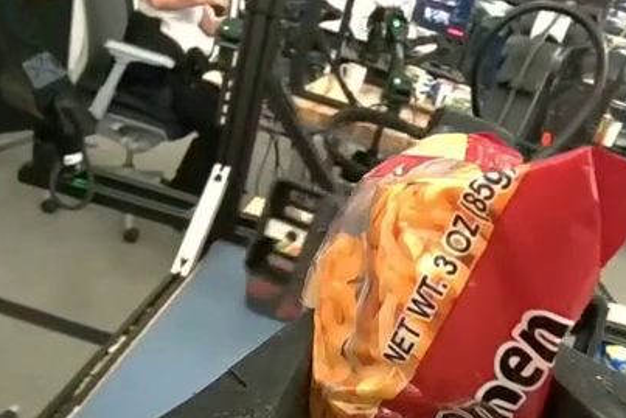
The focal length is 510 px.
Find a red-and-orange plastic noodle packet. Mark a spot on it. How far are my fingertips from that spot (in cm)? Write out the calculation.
Where the fingertips would meet: pixel (413, 337), depth ≈ 10.9 cm
Red-and-orange plastic noodle packet: pixel (474, 238), depth ≈ 7.2 cm
Ahead = object depth - fingertip depth = 7.2 - 10.9 = -3.7 cm
Right of the fingertips ≈ 0.5 cm
Down from the fingertips ≈ -2.0 cm
Total distance = √(ahead² + right² + down²) = √((-3.7)² + 0.5² + (-2.0)²) = 4.2 cm
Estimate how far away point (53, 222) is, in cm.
210.3
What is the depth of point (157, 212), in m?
0.698
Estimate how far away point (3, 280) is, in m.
1.702
